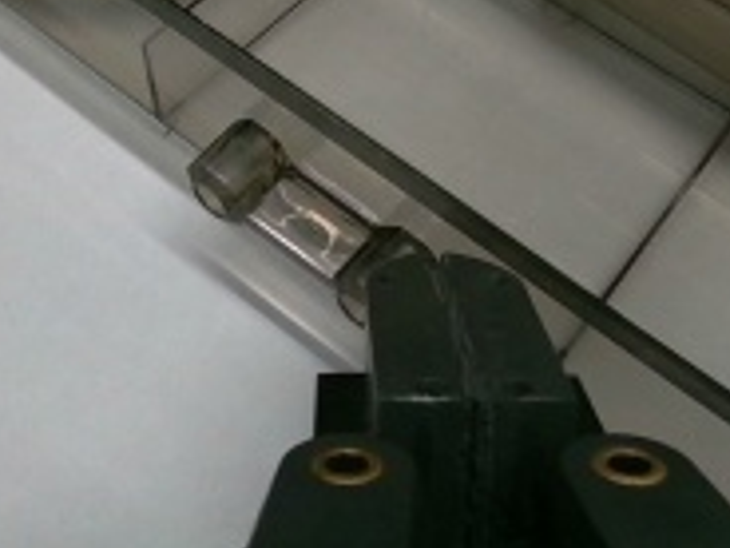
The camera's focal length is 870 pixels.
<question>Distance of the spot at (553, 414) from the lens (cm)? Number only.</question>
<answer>7.3</answer>
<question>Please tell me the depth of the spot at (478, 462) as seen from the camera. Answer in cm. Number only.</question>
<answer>7.3</answer>
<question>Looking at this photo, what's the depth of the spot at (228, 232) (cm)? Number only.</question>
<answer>12.9</answer>
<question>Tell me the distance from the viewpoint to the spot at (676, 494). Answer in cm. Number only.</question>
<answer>6.4</answer>
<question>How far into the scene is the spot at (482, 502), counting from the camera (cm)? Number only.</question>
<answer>7.3</answer>
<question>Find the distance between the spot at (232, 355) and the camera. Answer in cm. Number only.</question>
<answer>12.0</answer>
